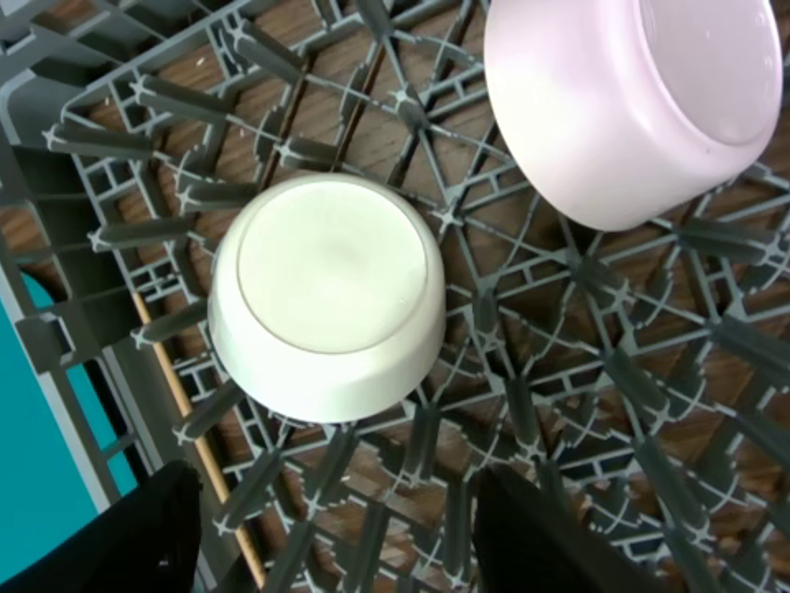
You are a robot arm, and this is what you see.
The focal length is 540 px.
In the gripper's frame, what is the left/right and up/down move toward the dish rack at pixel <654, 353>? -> 6.6 in to the right, 3.0 in down
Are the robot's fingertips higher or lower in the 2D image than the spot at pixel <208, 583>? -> Higher
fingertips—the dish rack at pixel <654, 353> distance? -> Approximately 10.0 in
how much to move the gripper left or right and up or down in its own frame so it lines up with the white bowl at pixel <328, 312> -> 0.2 in to the left, 1.0 in down
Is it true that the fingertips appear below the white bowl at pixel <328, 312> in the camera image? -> Yes
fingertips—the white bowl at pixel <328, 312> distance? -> Approximately 5.0 in
